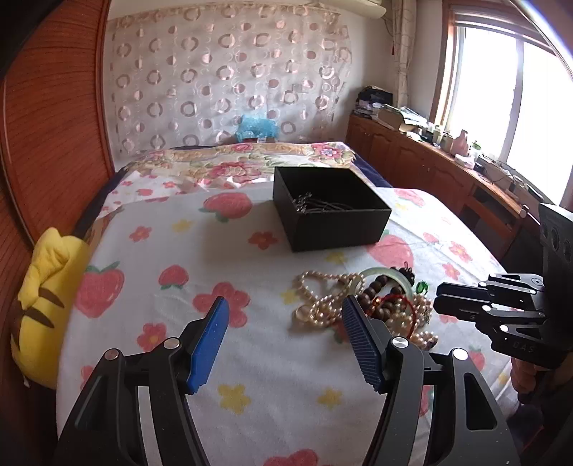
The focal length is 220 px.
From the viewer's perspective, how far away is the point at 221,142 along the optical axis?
6.137 ft

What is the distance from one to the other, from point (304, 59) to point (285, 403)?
2263 mm

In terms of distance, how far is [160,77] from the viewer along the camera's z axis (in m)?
1.253

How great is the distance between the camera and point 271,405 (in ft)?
0.438

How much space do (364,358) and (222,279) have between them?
0.176m

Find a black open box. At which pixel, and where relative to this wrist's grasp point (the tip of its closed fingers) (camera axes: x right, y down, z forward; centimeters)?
[333, 229], offset (5.5, -5.2, 12.0)

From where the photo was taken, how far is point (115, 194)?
68.9 cm

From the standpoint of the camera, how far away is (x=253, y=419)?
0.123 meters

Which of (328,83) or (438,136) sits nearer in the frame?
(438,136)

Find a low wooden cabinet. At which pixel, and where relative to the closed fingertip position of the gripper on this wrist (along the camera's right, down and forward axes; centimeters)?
(429, 172), offset (101.7, -54.0, 113.3)

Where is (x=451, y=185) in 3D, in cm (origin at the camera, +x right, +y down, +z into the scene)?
(107.7, -38.0, 110.3)

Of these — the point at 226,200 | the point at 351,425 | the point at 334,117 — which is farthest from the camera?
the point at 334,117

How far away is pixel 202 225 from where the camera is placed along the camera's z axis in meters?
0.286

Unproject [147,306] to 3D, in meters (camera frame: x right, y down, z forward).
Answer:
(-0.140, 0.063, 0.183)

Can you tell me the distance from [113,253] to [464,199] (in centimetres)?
159.0

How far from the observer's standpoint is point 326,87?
5.605ft

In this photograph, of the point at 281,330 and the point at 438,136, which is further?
the point at 438,136

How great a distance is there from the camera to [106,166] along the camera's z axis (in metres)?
0.842

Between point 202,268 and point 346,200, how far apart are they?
9.67 inches

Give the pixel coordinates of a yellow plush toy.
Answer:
(43, 287)
